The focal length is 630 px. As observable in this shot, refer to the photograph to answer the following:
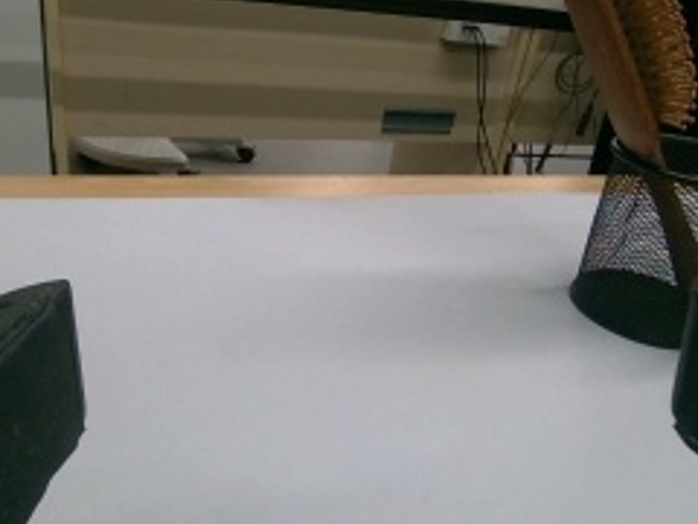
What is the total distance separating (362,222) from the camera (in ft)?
1.490

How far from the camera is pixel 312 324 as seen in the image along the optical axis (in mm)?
327

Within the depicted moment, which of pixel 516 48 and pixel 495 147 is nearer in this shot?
pixel 516 48

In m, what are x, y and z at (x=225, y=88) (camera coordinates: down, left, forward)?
(-0.405, 0.291, 1.465)

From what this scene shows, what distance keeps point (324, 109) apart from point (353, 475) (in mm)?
1421

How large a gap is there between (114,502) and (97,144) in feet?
6.238

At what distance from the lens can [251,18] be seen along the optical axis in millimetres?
1396

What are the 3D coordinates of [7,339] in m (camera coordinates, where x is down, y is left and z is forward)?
(0.009, 0.041, 0.073)

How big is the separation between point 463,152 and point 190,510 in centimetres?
170.3

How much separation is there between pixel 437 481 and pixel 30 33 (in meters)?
1.306

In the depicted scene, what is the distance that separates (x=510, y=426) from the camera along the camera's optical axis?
0.279 metres

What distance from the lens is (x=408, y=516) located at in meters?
0.226

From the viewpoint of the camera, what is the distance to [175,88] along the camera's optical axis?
142.5 centimetres

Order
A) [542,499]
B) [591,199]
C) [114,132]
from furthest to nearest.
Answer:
[114,132]
[591,199]
[542,499]

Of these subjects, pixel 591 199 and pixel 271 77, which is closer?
pixel 591 199

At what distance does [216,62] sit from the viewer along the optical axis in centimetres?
142.5

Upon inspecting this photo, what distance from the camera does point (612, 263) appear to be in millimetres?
362
